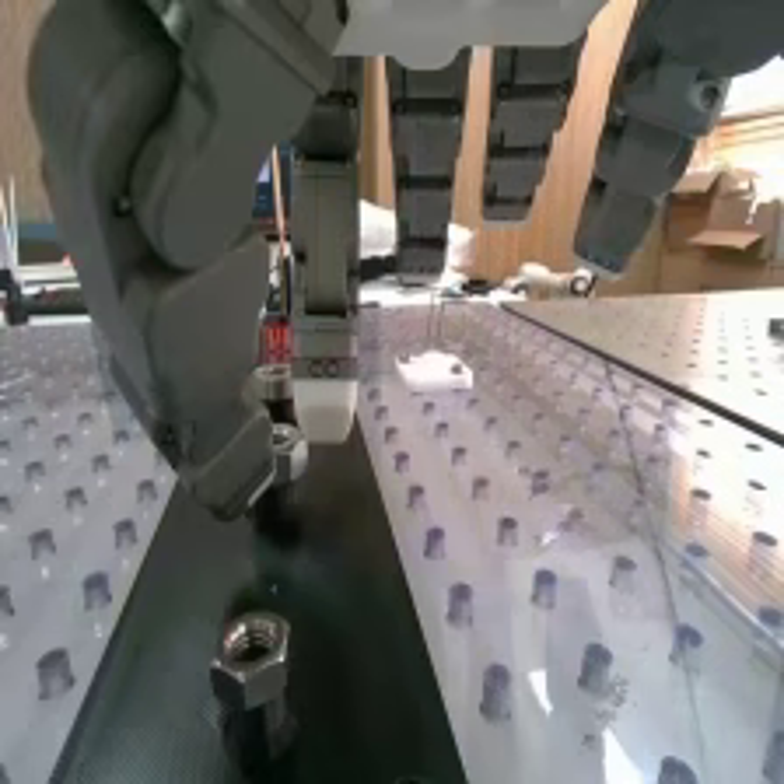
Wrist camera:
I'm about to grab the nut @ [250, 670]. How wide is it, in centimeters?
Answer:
1.2 centimeters
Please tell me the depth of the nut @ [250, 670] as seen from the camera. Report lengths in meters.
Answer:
0.078 meters
